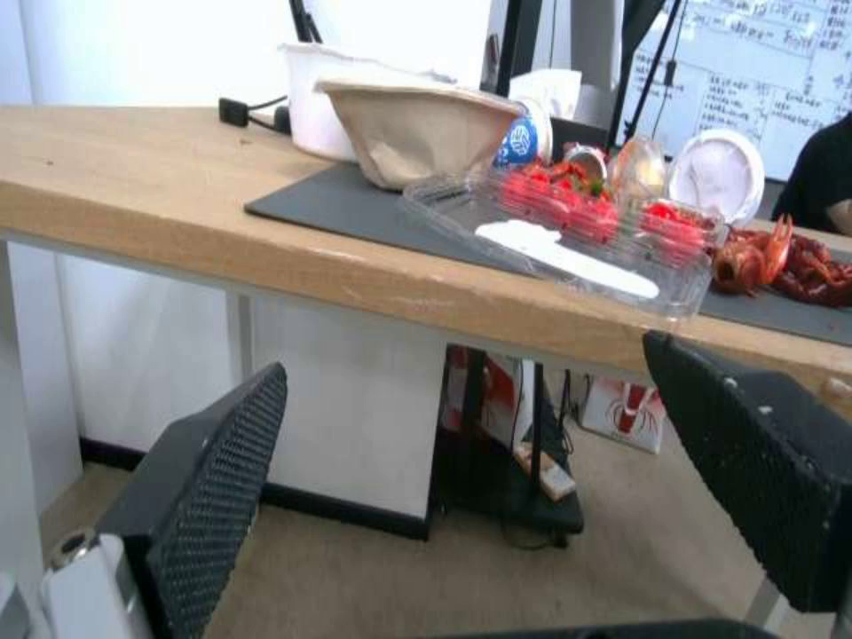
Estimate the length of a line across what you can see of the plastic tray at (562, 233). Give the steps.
Real span ≈ 19.6 cm
Edge pixels: (408, 186), (709, 278)
Span in the image = √((709 − 408)² + (278 − 186)²) = 315 px
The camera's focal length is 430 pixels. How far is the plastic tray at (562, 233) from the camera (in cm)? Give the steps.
Depth = focal length × real span / span in the image = 430 × 19.6 / 315 = 26.8 cm
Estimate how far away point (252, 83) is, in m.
0.834
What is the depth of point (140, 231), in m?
0.238
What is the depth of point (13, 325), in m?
0.395
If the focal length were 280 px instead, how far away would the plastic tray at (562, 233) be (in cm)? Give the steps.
Depth = focal length × real span / span in the image = 280 × 19.6 / 315 = 17.4 cm
